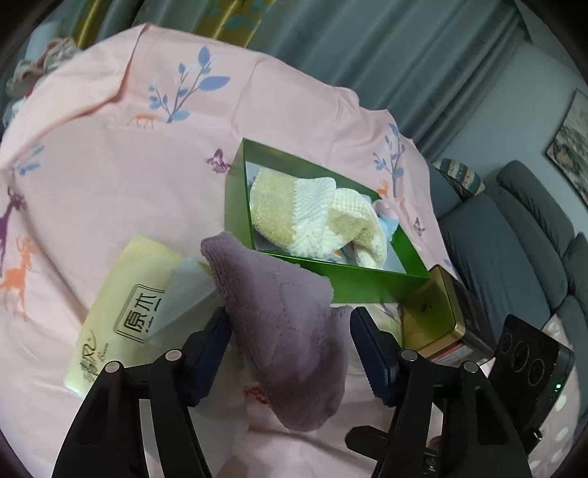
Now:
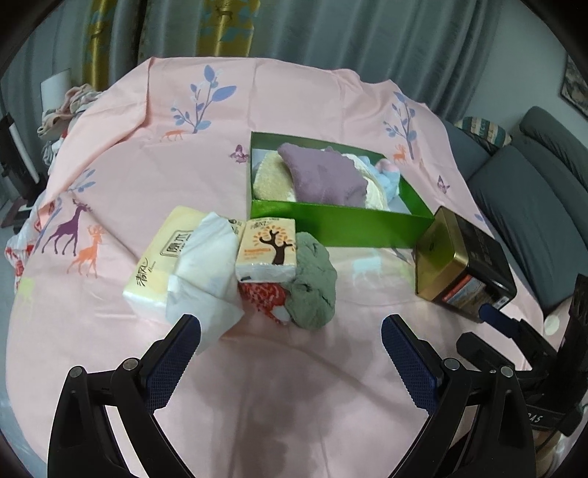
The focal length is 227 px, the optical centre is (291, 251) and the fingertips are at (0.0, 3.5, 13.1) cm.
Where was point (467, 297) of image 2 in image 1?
[453, 359]
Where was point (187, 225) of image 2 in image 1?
[154, 278]
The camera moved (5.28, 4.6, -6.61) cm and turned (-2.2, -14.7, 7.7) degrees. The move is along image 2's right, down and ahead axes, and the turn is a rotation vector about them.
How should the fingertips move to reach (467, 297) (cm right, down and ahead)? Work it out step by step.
Same point in image 1: (453, 359)
Lens distortion: too large to triangulate
Estimated depth ≈ 23.3 cm
Right of the camera ≈ 23.6 cm
Down from the camera ≈ 6.2 cm
From the fingertips = (right, down, depth) − fingertips = (23.6, 6.2, 23.3) − (0.0, 3.5, 13.1) = (23.6, 2.7, 10.2) cm
Is that point where the fingertips would close? no
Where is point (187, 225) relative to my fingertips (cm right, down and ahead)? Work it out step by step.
Same point in image 1: (154, 278)
Lens distortion: too large to triangulate
Estimated depth ≈ 20.7 cm
Right of the camera ≈ -10.3 cm
Down from the camera ≈ -2.5 cm
From the fingertips = (right, down, depth) − fingertips = (-10.3, -2.5, 20.7) − (0.0, 3.5, 13.1) = (-10.3, -6.0, 7.6) cm
Is that point where the fingertips would close? no
